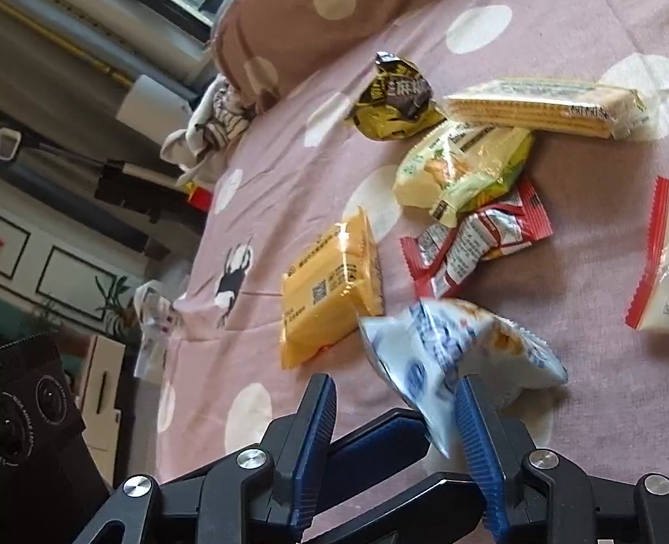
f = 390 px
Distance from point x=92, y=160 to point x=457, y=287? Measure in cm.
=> Roughly 148.3 cm.
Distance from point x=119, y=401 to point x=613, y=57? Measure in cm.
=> Roughly 227.0 cm.
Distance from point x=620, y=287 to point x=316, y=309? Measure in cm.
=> Roughly 17.0 cm.
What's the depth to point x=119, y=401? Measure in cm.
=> Roughly 181.5 cm.
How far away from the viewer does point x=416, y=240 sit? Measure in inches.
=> Roughly 8.9 in.
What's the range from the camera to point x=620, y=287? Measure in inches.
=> Roughly 5.2 in.
